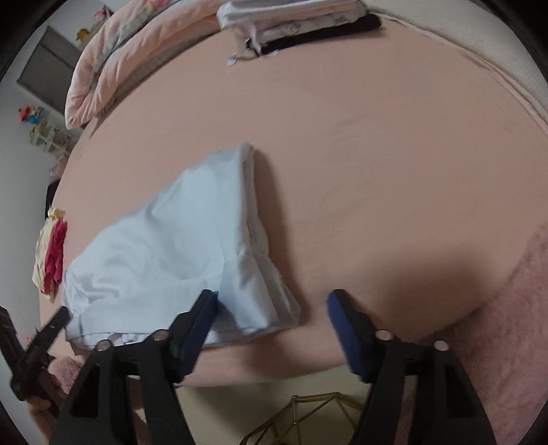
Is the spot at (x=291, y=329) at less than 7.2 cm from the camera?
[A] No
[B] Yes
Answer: [A]
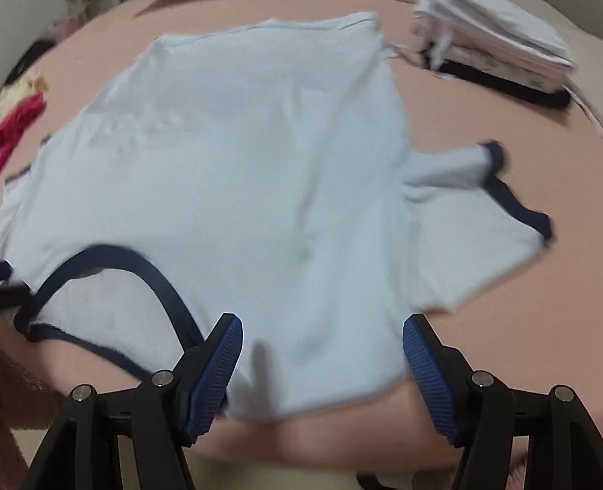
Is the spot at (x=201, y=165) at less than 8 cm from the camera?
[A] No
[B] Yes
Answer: [A]
